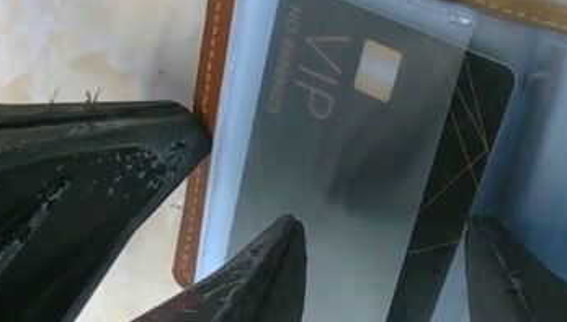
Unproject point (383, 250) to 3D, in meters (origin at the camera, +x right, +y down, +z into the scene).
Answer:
(0.022, 0.019, 0.153)

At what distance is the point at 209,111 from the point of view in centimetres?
18.0

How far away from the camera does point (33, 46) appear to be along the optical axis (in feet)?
0.706

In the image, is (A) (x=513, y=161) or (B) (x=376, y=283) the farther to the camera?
(B) (x=376, y=283)

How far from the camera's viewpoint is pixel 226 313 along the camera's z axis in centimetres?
9.5

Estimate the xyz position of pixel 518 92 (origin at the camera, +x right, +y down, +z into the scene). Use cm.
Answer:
(4.4, -1.3, 12.8)

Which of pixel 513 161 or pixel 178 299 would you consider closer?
pixel 178 299

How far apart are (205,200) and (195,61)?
0.036m

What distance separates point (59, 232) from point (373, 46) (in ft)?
0.256

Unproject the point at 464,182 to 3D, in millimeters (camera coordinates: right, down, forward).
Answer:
(36, 4, 138)

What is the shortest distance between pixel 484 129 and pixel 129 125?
8.0cm

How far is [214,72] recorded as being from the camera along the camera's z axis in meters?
0.177

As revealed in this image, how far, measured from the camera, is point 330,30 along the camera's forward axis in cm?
14.6

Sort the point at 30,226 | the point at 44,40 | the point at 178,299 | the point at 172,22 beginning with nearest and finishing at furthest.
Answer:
the point at 178,299, the point at 30,226, the point at 172,22, the point at 44,40

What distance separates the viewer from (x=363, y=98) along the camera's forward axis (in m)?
0.146

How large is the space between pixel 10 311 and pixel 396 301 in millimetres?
81

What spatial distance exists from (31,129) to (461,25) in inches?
3.53

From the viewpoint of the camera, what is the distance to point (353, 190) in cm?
15.3

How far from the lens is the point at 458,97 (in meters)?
0.133

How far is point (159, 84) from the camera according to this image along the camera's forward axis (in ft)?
0.632

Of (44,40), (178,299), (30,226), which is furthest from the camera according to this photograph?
(44,40)

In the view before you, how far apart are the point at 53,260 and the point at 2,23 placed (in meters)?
0.089

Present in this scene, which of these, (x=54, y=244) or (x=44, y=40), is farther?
(x=44, y=40)
